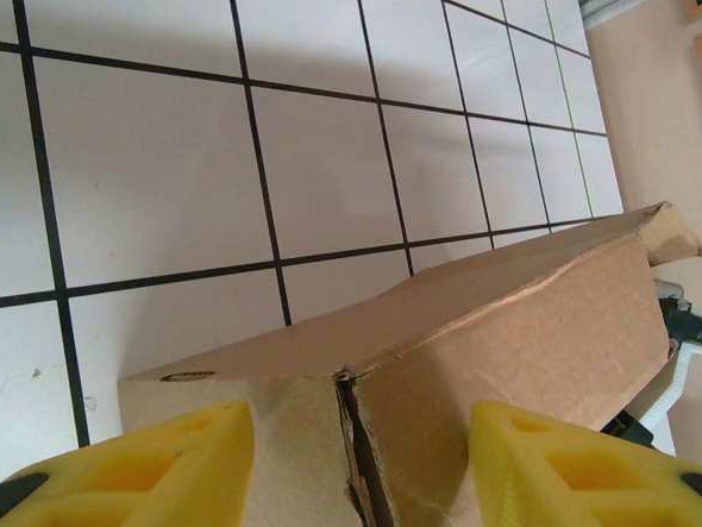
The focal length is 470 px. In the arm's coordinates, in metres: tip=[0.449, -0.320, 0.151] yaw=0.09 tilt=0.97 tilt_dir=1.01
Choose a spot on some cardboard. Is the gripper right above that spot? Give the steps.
Cardboard: pixel (546, 325)
Spot straight below the gripper: (359, 422)
Error right in the image ≈ 0.057 m
Error up in the image ≈ 0.022 m
Image right, in the arm's axes = (cos(yaw), sin(yaw)) = (cos(0.09), sin(0.09)) = (0.996, 0.090)
Image up, in the arm's axes = (-sin(yaw), cos(yaw)) = (-0.090, 0.996)
Move = error right · image right + error up · image up = 0.057 · (0.996, 0.090) + 0.022 · (-0.090, 0.996) = (0.055, 0.027) m
Target = tip + move = (0.449, -0.320) + (0.055, 0.027) = (0.504, -0.293) m
Distance to move = √(0.055² + 0.027²) = 0.061 m
Lined up (within 0.02 m)? 0.061 ≥ 0.02, so no
